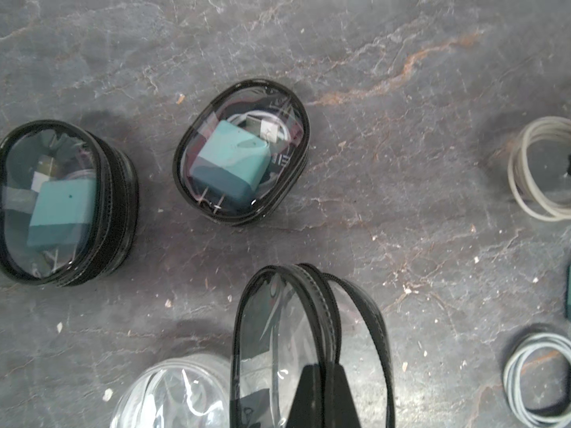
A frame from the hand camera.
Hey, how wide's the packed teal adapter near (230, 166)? Just about 0.045 metres.
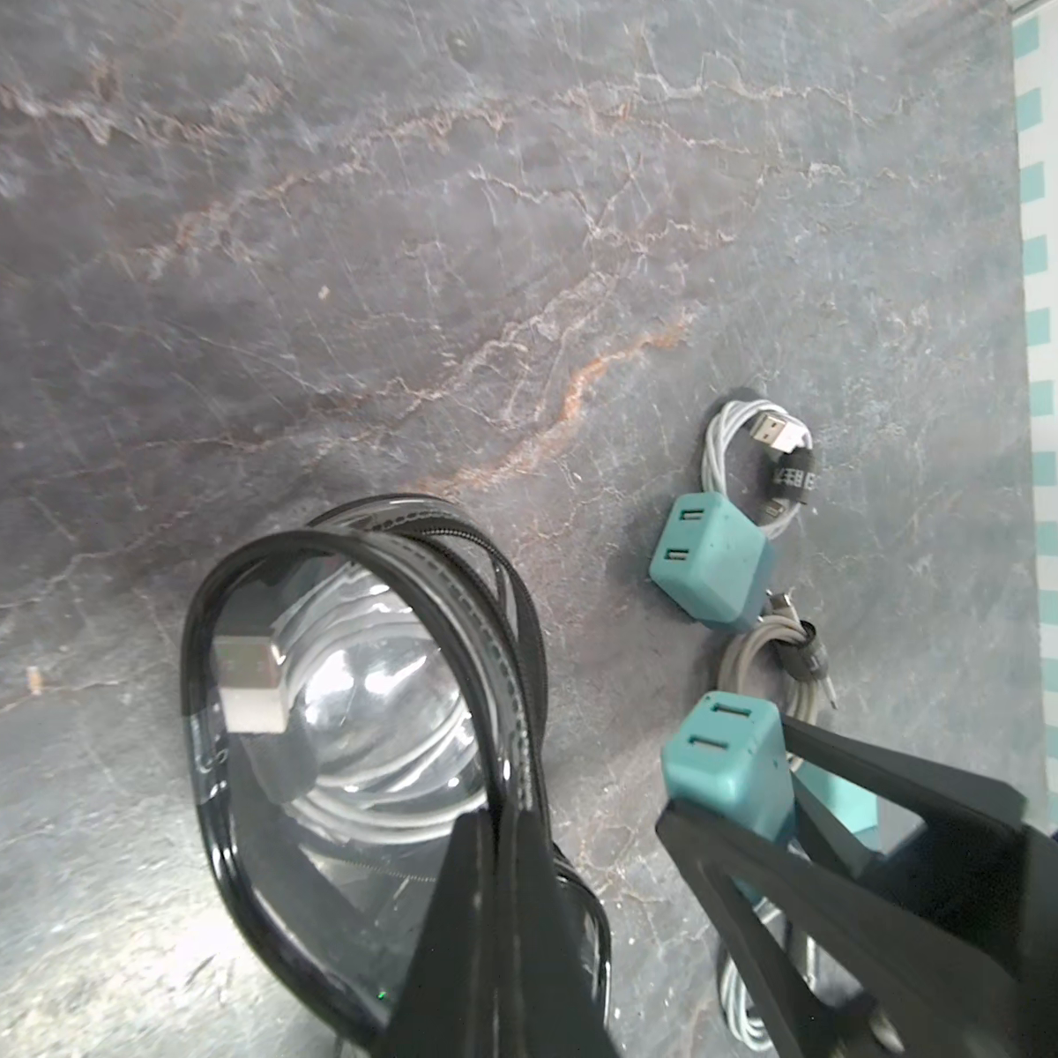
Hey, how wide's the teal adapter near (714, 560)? Just about 0.049 metres.
